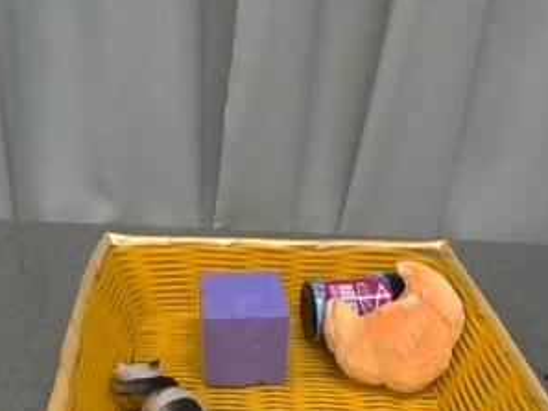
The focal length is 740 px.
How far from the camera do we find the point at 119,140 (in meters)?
0.684

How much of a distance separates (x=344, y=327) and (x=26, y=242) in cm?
33.2

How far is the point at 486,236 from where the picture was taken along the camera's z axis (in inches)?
30.23

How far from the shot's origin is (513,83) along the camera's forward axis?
69.5 cm

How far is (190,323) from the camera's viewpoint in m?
0.577

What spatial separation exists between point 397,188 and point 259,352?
0.925 ft

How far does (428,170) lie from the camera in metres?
0.715

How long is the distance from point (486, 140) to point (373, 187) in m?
0.113

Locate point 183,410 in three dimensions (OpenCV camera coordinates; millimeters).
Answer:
(-54, 124, 431)

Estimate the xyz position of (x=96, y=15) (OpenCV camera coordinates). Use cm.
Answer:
(-15.2, -16.1, 64.3)

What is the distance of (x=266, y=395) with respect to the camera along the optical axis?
507 mm

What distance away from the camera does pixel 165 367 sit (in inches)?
20.55

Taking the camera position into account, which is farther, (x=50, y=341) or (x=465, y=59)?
(x=465, y=59)

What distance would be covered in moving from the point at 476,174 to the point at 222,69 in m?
0.265

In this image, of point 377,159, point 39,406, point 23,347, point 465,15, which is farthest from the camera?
point 377,159

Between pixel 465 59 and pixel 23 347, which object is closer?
pixel 23 347

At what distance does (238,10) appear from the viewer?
0.620m

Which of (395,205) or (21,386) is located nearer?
(21,386)

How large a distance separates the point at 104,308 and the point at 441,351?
23.7 centimetres

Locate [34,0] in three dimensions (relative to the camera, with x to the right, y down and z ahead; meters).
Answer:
(-0.206, -0.174, 0.641)

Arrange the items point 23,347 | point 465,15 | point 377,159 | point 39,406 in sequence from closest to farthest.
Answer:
point 39,406 < point 23,347 < point 465,15 < point 377,159

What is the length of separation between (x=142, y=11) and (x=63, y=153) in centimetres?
16.1

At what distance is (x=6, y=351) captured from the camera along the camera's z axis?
534 mm
